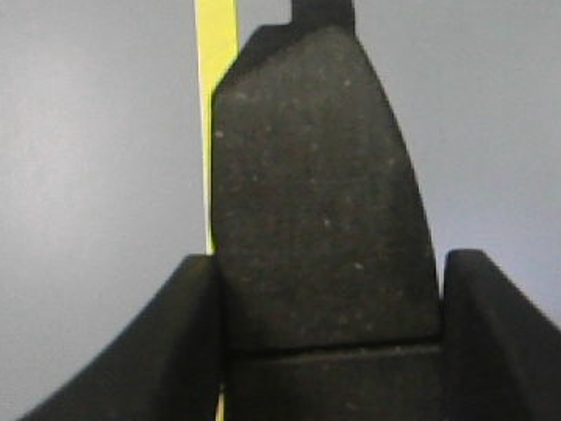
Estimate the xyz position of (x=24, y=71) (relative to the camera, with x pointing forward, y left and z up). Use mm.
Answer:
(1089, 356, 195)

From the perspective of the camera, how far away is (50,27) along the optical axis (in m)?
1.095

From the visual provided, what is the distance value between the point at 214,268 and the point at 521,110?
1.028 metres

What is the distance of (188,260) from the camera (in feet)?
0.387

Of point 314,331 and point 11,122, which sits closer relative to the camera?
point 314,331

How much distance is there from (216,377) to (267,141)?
37mm

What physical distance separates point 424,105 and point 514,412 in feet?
3.368

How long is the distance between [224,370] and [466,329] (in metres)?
0.035

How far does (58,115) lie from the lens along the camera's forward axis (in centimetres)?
108.2

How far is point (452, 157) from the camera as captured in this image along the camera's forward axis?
1.069 m

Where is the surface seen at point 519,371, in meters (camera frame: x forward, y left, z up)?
(0.083, -0.025, -0.017)

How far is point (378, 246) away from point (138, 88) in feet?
3.297

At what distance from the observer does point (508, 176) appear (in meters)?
1.062

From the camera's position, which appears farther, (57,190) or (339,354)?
(57,190)

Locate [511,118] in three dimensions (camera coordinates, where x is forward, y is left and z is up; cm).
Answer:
(107.1, -32.9, 13.0)

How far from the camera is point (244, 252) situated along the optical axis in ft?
0.393

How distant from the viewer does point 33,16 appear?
109.7 centimetres

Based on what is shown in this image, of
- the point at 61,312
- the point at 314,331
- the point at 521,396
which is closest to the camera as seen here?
the point at 521,396

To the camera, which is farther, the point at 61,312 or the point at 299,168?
the point at 61,312

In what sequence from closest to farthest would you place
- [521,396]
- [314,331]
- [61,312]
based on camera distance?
[521,396] → [314,331] → [61,312]

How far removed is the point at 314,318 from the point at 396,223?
0.74 inches

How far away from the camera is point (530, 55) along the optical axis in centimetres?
107.9

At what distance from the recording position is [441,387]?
12.1 cm
